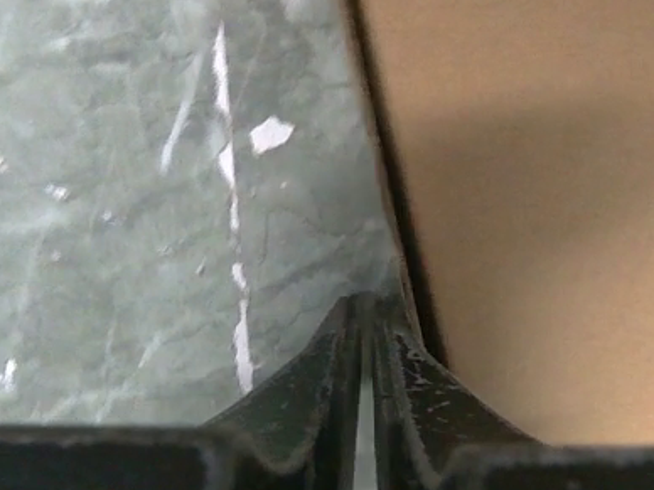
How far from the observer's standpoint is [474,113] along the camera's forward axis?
0.412 feet

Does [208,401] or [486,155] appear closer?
[486,155]

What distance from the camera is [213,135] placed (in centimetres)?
13.7

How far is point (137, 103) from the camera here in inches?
5.19

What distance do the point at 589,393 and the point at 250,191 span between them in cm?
8.4

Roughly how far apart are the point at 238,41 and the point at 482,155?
0.054 m

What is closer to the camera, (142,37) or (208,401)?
(142,37)

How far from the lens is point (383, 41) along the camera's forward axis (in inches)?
4.90

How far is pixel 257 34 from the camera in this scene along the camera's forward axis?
5.22 inches

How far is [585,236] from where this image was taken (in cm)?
13.0

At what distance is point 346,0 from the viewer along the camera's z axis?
0.134 meters

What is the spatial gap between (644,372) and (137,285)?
0.110 meters

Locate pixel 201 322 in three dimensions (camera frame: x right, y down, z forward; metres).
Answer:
(-0.027, 0.017, 0.148)

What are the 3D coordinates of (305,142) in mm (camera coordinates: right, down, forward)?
(-4, -22, 141)

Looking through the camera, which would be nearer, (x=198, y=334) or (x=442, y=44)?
(x=442, y=44)

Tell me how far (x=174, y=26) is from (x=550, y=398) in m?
0.107

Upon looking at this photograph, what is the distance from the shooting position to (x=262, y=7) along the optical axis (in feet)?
0.430

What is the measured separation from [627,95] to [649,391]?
0.208 feet

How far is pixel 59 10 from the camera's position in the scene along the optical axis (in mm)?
124

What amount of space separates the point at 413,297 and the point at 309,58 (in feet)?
0.184

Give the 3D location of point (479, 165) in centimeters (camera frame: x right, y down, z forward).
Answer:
(3.0, -1.6, 12.8)
